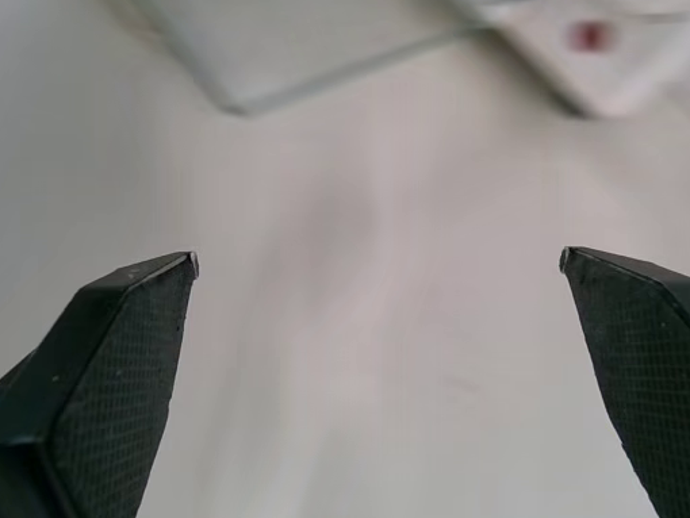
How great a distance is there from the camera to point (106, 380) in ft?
0.219

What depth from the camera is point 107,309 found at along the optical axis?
71 mm

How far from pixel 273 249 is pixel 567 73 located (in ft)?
0.508

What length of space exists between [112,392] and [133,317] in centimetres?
1.1

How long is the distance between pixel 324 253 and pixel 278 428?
6.0cm

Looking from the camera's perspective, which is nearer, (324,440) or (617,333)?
(617,333)

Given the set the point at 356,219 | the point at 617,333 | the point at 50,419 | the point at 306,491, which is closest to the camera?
the point at 50,419

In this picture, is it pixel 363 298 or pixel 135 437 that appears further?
pixel 363 298

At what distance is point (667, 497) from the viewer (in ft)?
0.233

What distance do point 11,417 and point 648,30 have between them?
0.230 metres

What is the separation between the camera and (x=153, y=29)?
0.658 ft

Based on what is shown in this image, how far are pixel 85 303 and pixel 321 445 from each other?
0.091m

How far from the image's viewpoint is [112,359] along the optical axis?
0.068 metres

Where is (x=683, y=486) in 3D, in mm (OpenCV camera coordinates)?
(44, 29, 68)

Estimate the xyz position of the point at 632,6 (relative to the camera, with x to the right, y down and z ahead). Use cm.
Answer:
(11.1, -9.8, 19.6)

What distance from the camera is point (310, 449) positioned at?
145 millimetres

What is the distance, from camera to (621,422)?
82 mm

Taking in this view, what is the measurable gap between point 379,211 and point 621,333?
0.123 metres

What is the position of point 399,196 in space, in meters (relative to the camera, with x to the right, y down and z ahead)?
(0.021, -0.024, 0.203)

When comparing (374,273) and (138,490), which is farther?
(374,273)

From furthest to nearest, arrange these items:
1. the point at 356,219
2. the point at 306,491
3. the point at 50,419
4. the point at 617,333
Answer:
the point at 356,219 > the point at 306,491 > the point at 617,333 > the point at 50,419

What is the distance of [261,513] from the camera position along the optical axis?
5.18 inches

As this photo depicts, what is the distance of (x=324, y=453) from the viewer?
0.146 metres
